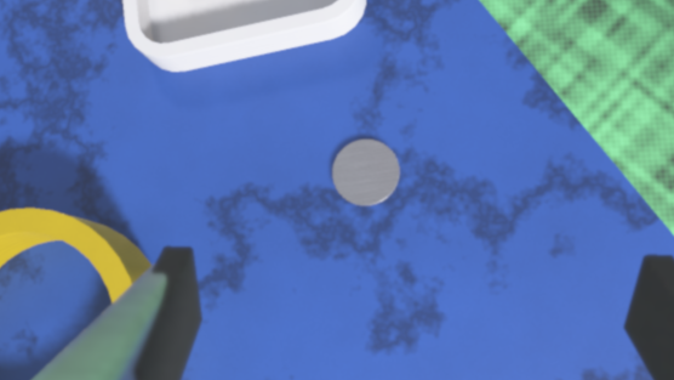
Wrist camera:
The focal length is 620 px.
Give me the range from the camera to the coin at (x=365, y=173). ~22.9 centimetres
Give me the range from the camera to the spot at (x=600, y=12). ~23.1 centimetres
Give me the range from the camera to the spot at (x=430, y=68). ~23.5 centimetres
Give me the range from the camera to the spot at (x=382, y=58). ~23.9 centimetres
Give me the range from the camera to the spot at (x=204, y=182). ~24.1 centimetres
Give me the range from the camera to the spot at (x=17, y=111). ~26.0 centimetres
